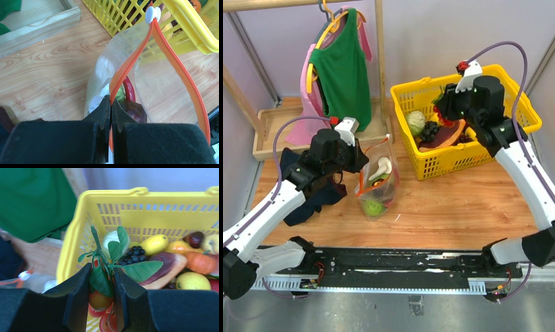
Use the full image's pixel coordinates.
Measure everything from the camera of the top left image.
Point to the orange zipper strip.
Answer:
(186, 80)

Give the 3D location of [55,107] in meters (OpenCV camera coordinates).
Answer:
(-0.136, 0.059, 0.321)

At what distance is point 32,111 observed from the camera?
0.304m

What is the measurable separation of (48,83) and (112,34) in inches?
8.40

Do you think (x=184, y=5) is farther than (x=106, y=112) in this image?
Yes

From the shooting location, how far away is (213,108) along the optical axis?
0.491 meters

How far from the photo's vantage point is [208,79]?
0.505m

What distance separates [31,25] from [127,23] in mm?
206

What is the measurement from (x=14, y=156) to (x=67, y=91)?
31.9 cm

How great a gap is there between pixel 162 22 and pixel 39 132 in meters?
0.244

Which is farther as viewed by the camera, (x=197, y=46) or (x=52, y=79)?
(x=52, y=79)

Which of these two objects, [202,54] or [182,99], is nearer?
[182,99]

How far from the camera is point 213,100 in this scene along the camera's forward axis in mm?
496

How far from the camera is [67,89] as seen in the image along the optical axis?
336mm

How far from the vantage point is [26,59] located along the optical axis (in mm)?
316

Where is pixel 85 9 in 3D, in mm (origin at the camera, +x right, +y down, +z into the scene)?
(-74, -212, 384)

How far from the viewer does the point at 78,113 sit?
1.103 ft

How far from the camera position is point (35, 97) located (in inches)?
12.22

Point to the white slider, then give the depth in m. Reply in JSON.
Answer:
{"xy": [152, 14], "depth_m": 0.126}
